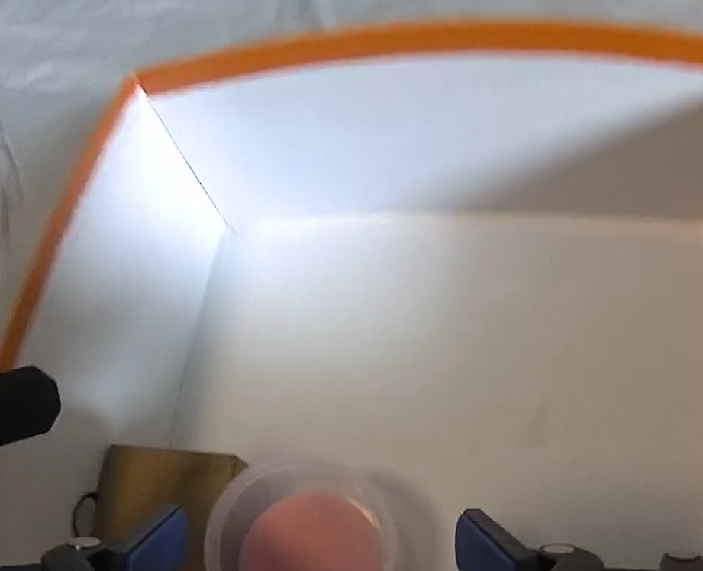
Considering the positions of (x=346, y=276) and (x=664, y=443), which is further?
(x=346, y=276)

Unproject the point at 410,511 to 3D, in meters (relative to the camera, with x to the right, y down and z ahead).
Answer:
(0.025, 0.091, 0.220)

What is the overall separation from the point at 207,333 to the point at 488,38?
0.193m

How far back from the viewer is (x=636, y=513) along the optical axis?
0.198 metres

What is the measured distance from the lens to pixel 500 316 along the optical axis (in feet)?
0.846

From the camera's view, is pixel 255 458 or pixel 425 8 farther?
pixel 425 8

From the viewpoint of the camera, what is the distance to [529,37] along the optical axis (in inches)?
7.75

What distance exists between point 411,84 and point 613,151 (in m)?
0.088

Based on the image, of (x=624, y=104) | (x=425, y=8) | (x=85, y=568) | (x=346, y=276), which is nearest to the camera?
(x=85, y=568)

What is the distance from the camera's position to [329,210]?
0.287 metres

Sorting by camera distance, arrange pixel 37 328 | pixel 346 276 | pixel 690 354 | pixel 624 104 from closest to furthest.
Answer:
pixel 37 328 → pixel 624 104 → pixel 690 354 → pixel 346 276

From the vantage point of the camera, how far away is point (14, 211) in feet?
1.313

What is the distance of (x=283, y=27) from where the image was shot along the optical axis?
0.443 meters

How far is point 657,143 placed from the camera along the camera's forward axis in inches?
8.24

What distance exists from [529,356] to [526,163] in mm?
85

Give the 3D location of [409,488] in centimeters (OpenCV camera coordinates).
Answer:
(2.5, 8.3, 22.5)

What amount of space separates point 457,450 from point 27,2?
2.963ft

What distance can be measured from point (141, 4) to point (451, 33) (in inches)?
19.44

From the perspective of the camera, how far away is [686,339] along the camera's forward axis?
231 millimetres

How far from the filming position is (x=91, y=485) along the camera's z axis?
202 millimetres

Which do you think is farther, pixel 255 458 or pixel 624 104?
pixel 255 458

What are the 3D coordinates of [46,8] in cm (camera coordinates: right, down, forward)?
(-41.8, -41.3, 66.0)

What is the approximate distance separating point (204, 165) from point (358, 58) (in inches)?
3.74
